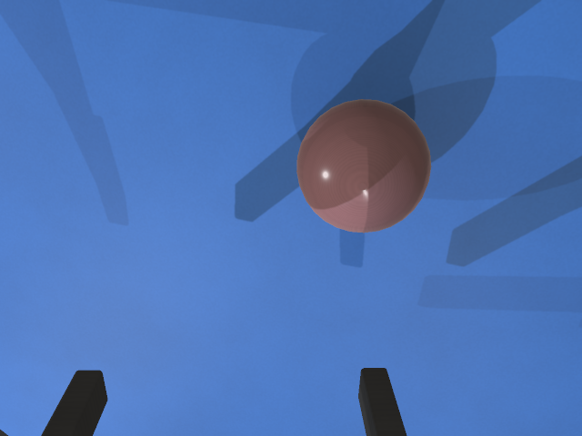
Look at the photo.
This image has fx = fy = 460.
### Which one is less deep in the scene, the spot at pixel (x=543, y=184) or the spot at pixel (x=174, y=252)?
The spot at pixel (x=543, y=184)

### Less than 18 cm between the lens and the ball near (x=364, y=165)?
Yes

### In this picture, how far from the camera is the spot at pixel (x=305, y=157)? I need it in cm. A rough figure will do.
11 cm

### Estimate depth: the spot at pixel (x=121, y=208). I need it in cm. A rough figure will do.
14 cm

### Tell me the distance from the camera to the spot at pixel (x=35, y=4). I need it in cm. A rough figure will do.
13 cm

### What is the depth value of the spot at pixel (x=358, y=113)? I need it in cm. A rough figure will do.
10 cm

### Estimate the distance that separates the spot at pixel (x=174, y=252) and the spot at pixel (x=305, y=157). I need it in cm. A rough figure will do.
6 cm

